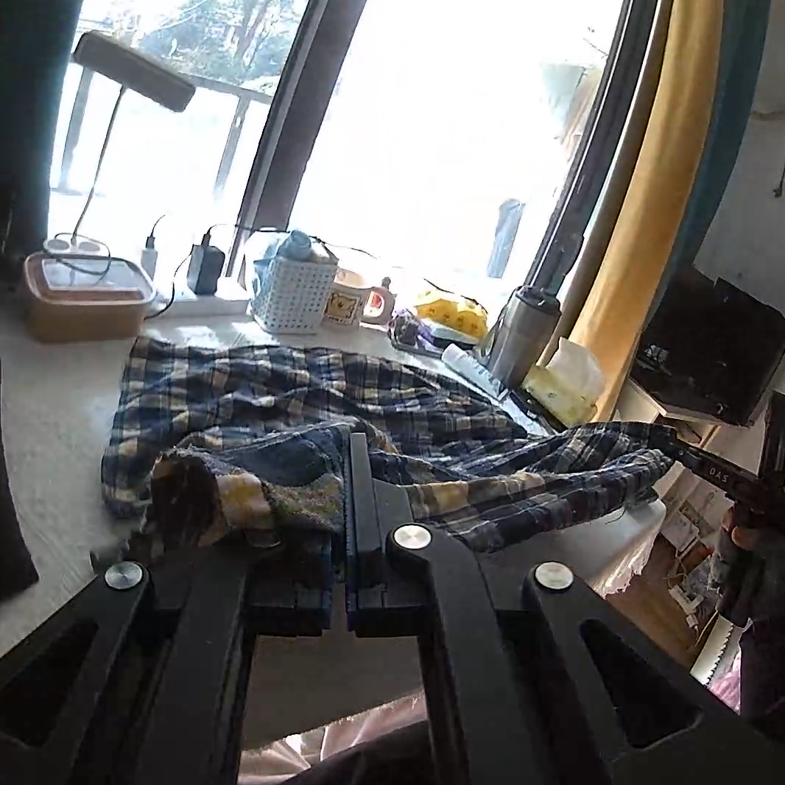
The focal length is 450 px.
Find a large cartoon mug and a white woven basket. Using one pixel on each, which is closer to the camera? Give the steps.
Large cartoon mug: at (356, 300), depth ≈ 70.6 cm
White woven basket: at (290, 304), depth ≈ 63.7 cm
Compare the depths: 63.7 < 70.6
Closer to the camera: white woven basket
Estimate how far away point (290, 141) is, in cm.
65.9
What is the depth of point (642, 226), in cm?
81.0
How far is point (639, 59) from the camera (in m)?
0.863
